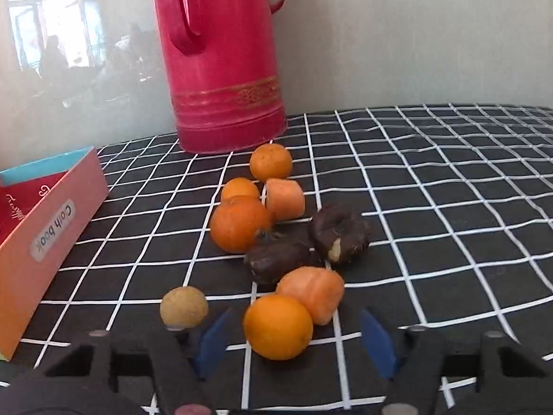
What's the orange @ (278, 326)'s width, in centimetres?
3.1cm
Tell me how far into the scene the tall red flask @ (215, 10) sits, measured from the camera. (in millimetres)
321mm
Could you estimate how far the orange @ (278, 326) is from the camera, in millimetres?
154mm
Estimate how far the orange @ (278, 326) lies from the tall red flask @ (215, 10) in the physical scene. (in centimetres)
33.7cm
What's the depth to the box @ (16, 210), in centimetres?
34.3cm
